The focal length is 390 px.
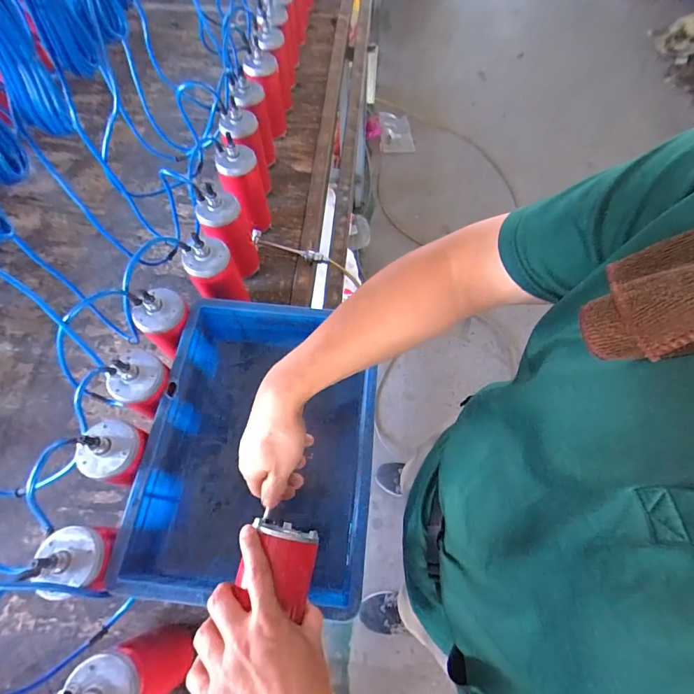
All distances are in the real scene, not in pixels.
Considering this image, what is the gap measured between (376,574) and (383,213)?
146.0 centimetres

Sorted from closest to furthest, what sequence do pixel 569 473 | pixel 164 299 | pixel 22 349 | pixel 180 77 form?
pixel 569 473 → pixel 164 299 → pixel 22 349 → pixel 180 77

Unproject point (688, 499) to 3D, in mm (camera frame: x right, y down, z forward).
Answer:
(152, 68, 175)

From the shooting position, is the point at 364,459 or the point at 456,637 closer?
the point at 456,637

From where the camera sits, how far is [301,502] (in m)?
0.58

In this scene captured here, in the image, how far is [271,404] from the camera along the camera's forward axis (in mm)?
400

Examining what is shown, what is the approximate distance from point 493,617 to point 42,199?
1.14 m

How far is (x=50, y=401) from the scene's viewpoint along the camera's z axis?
0.70 meters

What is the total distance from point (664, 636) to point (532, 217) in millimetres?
286

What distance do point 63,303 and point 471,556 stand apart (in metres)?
0.84

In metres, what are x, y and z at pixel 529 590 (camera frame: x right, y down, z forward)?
(0.128, 0.170, 0.276)

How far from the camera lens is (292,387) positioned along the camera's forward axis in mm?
396

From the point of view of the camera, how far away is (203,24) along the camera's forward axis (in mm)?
891

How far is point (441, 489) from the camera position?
43.6 centimetres

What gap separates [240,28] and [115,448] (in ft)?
2.89

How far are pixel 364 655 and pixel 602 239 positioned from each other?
52.02 inches

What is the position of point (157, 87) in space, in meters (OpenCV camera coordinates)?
(-0.507, -0.694, 1.054)

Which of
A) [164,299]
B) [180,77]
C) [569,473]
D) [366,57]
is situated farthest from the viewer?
[366,57]

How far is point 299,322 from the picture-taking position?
63.0 centimetres

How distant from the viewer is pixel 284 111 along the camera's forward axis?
3.244 feet

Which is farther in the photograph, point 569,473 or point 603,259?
point 603,259

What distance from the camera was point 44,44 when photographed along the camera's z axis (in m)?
0.54
